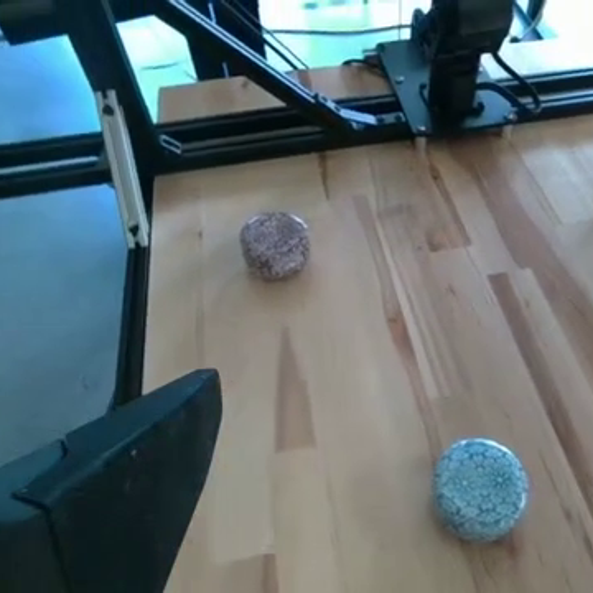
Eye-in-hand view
Q1. How far does the squat round blue patterned holder at x=480, y=475 sit to either side of the jaws, in centimetres?
A1. Roughly 5.9 centimeters right for the squat round blue patterned holder at x=480, y=475.

Q2. How far does the hand have to reach forward to get level with the squat round blue patterned holder at x=480, y=475, in centimetres?
A2. Estimated 19.3 centimeters.

Q3. In image space from the wrist cam, does the gripper go up or down toward the squat round blue patterned holder at x=480, y=475?
A3. Move the hand down.

